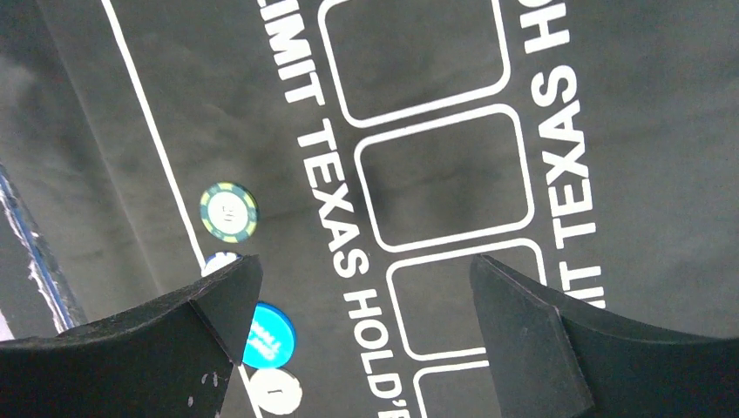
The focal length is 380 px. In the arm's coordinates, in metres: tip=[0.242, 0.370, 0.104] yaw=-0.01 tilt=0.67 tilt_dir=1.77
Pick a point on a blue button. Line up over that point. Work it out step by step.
Blue button: at (270, 344)
Going straight down, the gripper lands at: (387, 213)
Offset right in the picture: about -0.081 m
Offset up in the picture: about -0.096 m
Picture right, in the arm's axes = (cos(yaw), sin(yaw)) = (cos(-0.01), sin(-0.01)) = (1.000, -0.010)
Picture up, in the arm's axes = (-sin(yaw), cos(yaw)) = (0.010, 1.000)
Move = offset right * picture right + offset up * picture up = -0.081 * (1.000, -0.010) + (-0.096) * (0.010, 1.000) = (-0.082, -0.095) m
New position = tip + move = (0.242, 0.370) + (-0.082, -0.095) = (0.160, 0.275) m
Distance to move = sqrt((-0.082)^2 + (-0.095)^2) = 0.125 m
Lined up before the move (within 0.02 m)? 0.125 >= 0.02, so no
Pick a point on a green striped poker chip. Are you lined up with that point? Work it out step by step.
Green striped poker chip: at (229, 211)
Going straight down, the gripper lands at: (387, 213)
Offset right in the picture: about -0.103 m
Offset up in the picture: about -0.002 m
Picture right, in the arm's axes = (cos(yaw), sin(yaw)) = (cos(-0.01), sin(-0.01)) = (1.000, -0.010)
Picture up, in the arm's axes = (-sin(yaw), cos(yaw)) = (0.010, 1.000)
Move = offset right * picture right + offset up * picture up = -0.103 * (1.000, -0.010) + (-0.002) * (0.010, 1.000) = (-0.103, -0.001) m
New position = tip + move = (0.242, 0.370) + (-0.103, -0.001) = (0.139, 0.369) m
Distance to move = sqrt((-0.103)^2 + (-0.001)^2) = 0.103 m
Lined up (within 0.02 m)? 0.103 >= 0.02, so no
